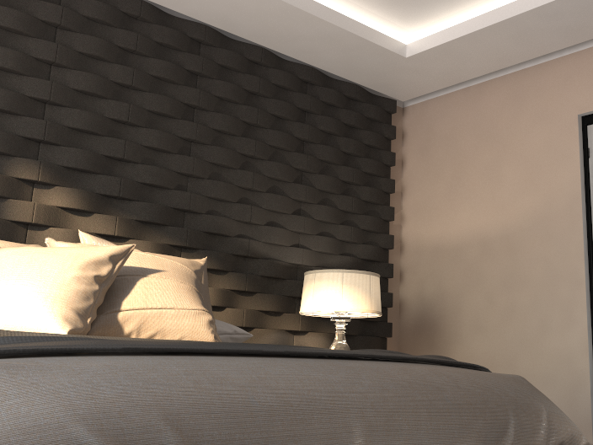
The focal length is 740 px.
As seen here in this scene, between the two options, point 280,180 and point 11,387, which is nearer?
point 11,387

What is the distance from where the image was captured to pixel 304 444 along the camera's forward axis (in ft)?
5.50

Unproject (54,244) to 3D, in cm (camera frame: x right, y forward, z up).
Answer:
(-91, 297, -8)

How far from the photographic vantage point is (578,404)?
157 inches

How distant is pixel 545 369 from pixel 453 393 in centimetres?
233

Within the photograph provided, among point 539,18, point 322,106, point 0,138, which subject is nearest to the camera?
point 0,138

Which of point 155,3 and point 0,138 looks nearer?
point 0,138

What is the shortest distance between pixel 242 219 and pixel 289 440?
2747 mm

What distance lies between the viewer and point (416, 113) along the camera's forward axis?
5.35 metres

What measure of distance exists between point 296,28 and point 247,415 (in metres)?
3.10

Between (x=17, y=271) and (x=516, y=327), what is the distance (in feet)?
9.55

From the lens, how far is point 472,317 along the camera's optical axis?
4.67 meters

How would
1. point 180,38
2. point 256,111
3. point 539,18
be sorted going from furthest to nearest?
point 256,111
point 180,38
point 539,18

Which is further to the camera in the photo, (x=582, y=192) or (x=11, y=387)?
(x=582, y=192)

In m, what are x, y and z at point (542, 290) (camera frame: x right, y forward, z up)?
(1.45, 4.27, -0.41)

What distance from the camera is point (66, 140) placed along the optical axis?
3768mm

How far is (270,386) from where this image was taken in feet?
5.67

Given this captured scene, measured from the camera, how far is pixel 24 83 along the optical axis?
367 cm

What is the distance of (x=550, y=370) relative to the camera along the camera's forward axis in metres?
4.16

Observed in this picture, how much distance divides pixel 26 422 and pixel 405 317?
397 centimetres

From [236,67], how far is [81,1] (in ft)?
3.05

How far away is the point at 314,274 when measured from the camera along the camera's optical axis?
13.5 feet

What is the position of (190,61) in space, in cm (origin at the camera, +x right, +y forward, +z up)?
(-59, 425, 91)
